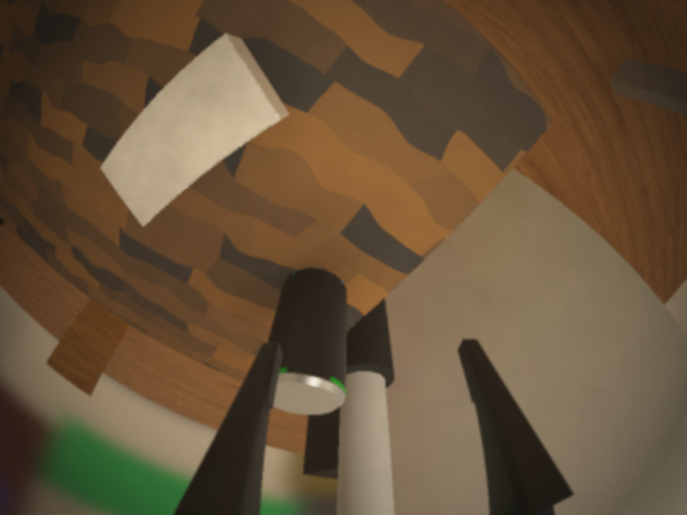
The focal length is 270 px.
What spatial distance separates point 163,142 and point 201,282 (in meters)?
0.165

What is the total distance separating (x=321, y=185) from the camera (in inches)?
8.37

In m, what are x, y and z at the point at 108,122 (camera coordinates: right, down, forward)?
(-0.224, -0.128, 0.167)

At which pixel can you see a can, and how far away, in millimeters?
[311, 342], 186 millimeters

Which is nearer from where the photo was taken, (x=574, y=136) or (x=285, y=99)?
(x=285, y=99)

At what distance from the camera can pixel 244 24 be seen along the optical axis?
136mm

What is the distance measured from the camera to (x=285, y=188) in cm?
21.4

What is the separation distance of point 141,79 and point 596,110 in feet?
5.649

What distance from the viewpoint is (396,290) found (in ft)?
2.526

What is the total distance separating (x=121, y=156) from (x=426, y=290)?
0.648m

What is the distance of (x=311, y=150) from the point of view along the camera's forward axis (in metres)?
0.196

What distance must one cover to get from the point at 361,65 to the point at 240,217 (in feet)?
0.529

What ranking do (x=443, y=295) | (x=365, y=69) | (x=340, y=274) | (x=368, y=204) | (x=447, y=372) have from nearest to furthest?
(x=365, y=69) < (x=368, y=204) < (x=340, y=274) < (x=447, y=372) < (x=443, y=295)

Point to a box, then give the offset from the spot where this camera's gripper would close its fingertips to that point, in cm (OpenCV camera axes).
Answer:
[192,126], offset (-11.7, -12.7, 5.1)

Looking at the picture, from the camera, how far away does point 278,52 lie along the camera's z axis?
15.1 cm

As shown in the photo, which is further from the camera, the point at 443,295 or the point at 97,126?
the point at 443,295

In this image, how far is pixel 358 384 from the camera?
319mm

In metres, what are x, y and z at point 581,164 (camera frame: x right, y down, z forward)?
(1.271, -0.497, 1.000)

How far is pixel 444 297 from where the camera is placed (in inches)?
22.91
